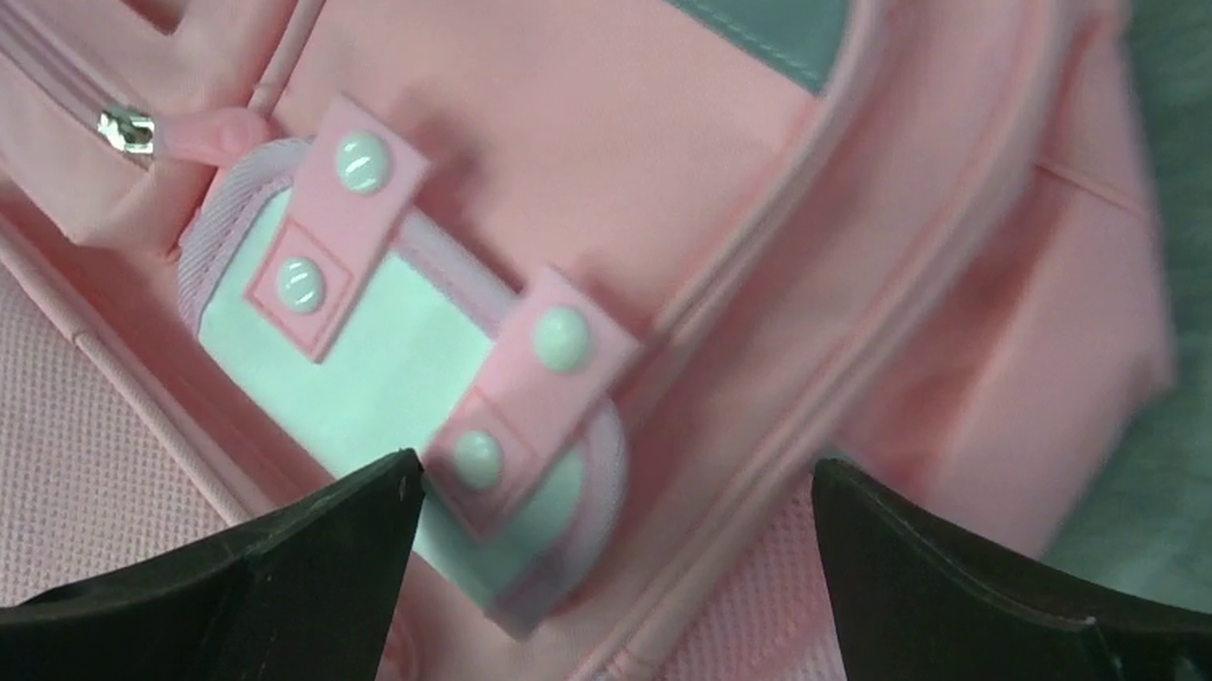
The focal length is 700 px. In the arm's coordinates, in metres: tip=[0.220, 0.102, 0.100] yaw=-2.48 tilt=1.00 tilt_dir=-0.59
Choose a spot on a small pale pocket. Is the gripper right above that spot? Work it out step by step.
Small pale pocket: pixel (397, 370)
Going straight down, the gripper lands at: (614, 469)
Gap right in the image ≈ -0.043 m
Gap up in the image ≈ 0.022 m
Image right, in the arm's axes = (cos(yaw), sin(yaw)) = (cos(-2.48), sin(-2.48)) = (-0.789, -0.614)
Image up, in the arm's axes = (-sin(yaw), cos(yaw)) = (0.614, -0.789)
Move = gap right * image right + gap up * image up = -0.043 * (-0.789, -0.614) + 0.022 * (0.614, -0.789) = (0.047, 0.009) m
Target = tip + move = (0.220, 0.102) + (0.047, 0.009) = (0.267, 0.111) m
Length of the move = sqrt(0.047^2 + 0.009^2) = 0.048 m
Lined up (within 0.02 m)? 0.048 >= 0.02, so no
